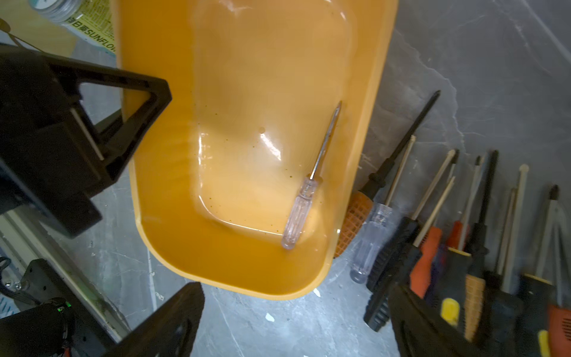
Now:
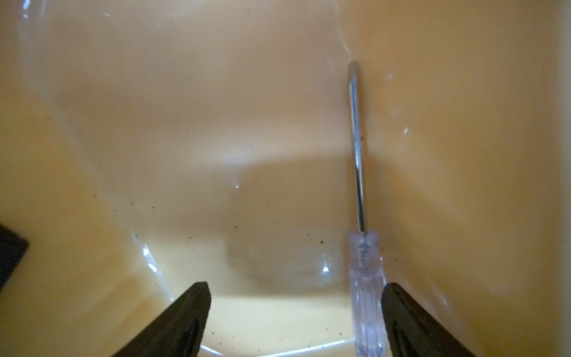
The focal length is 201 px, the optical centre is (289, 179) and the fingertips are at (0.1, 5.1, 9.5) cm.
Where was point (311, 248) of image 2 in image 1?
[284, 177]
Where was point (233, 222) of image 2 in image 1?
[253, 144]
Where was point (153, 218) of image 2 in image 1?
[213, 119]
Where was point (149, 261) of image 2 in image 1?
[199, 140]
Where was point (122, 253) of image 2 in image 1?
[188, 128]
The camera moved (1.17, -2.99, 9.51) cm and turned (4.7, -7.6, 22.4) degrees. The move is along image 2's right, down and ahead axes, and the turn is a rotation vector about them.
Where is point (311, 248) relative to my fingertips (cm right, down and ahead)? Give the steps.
Match in image 1: (284, 177)
Lens distortion: small, but non-square pixels can throw off triangulation
Depth ~ 11.6 cm
Right of the camera ~ 1.2 cm
Down from the camera ~ 3.7 cm
Offset = (right, down, depth) - fingertips = (1.2, 3.7, 11.6) - (0.1, 5.1, 9.5) = (1.1, -1.4, 2.1) cm
Is that point where the fingertips would close? no
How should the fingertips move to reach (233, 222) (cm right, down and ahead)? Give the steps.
Match in image 1: (253, 144)
Lens distortion: small, but non-square pixels can throw off triangulation
Depth ~ 11.4 cm
Right of the camera = (x - centre x) * depth / focal length = (233 - 289) * 11.4 / 201 = -3.2 cm
Down from the camera = (y - centre y) * depth / focal length = (222 - 179) * 11.4 / 201 = 2.4 cm
Offset = (right, down, depth) - fingertips = (-3.2, 2.4, 11.4) - (0.1, 5.1, 9.5) = (-3.3, -2.7, 1.9) cm
Is that point where the fingertips would close? no
